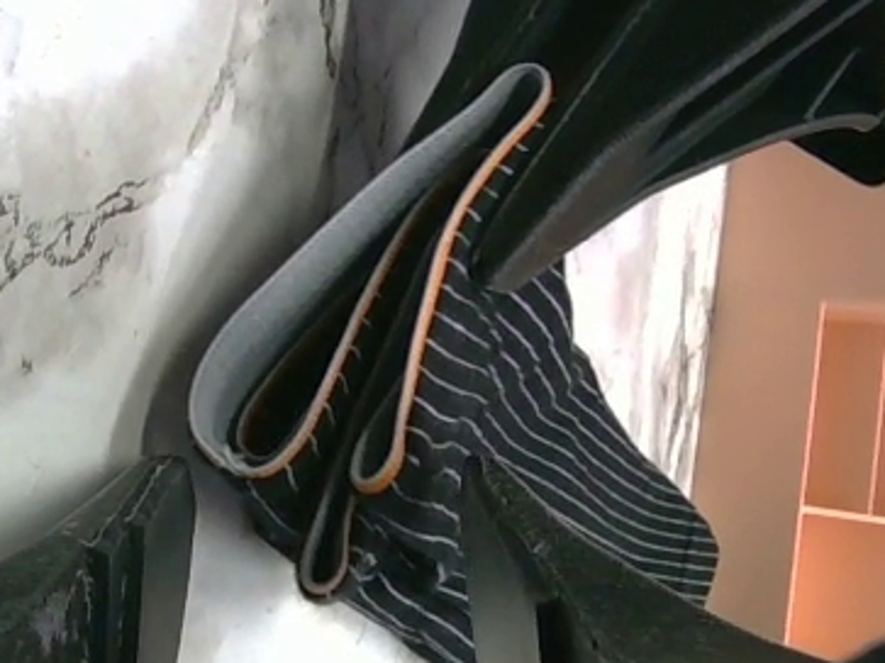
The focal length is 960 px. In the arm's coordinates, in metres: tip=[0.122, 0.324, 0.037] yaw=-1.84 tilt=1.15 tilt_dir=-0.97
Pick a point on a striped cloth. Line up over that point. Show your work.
Striped cloth: at (369, 371)
Where the gripper would land: (326, 480)
Offset right in the image ≈ 0.007 m
Offset up in the image ≈ 0.017 m
Image right, in the arm's axes = (cos(yaw), sin(yaw)) = (cos(-1.84), sin(-1.84)) = (-0.266, -0.964)
Image up, in the arm's axes = (-sin(yaw), cos(yaw)) = (0.964, -0.266)
Move = offset right × image right + offset up × image up = 0.007 × (-0.266, -0.964) + 0.017 × (0.964, -0.266) = (0.015, -0.011) m
Goal = tip + move = (0.122, 0.324) + (0.015, -0.011) = (0.137, 0.313) m
Length of the move = √(0.015² + (-0.011)²) = 0.019 m
Lined up to begin with (within 0.02 m)? 0.019 < 0.02, so yes
